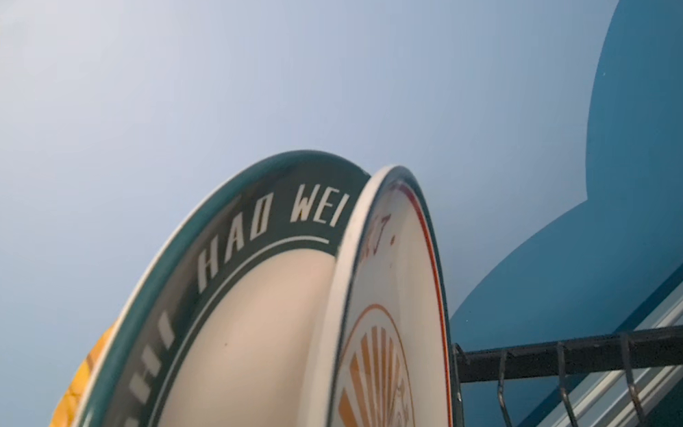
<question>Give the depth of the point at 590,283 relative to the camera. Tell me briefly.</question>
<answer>About 41.8 cm from the camera.</answer>
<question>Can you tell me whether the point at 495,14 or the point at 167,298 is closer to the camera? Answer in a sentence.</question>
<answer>The point at 167,298 is in front.</answer>
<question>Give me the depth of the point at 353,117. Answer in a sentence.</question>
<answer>It's roughly 31.4 cm from the lens.</answer>
